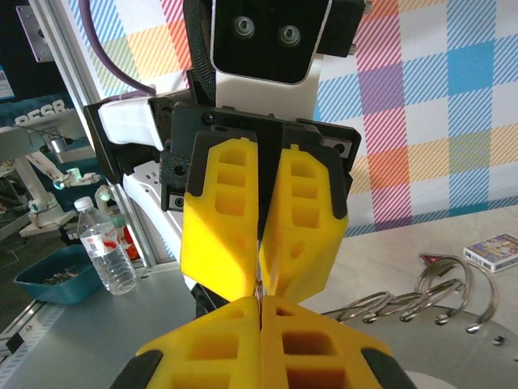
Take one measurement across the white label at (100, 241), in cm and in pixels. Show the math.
True span ≈ 4.5 cm
Edges: (98, 234), (105, 254)
Span in the image = √((105 - 98)² + (254 - 234)²) = 21 px
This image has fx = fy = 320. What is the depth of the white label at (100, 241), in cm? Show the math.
Depth = focal length × true span / span in the image = 320 × 4.5 / 21 = 68.6 cm
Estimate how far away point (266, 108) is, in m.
0.165
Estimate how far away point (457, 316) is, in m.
0.459
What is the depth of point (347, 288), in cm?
56.5
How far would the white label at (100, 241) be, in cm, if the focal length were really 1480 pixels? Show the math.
Depth = focal length × true span / span in the image = 1480 × 4.5 / 21 = 317.1 cm
